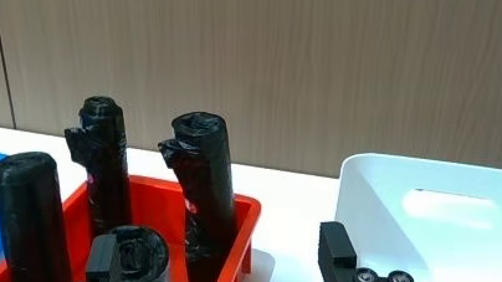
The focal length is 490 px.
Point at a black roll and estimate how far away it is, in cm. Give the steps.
Location: (26, 195)
Endpoints: (5, 257), (66, 248)
Size in the image = sqrt((66 - 5)^2 + (257 - 248)^2) = 62 px
Physical size ≈ 4.2 cm
Distance from the camera = focal length * physical size / size in the image = 490 * 4.2 / 62 = 33.2 cm
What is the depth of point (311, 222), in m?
0.542
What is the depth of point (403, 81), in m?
0.560
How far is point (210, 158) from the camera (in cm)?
38.8
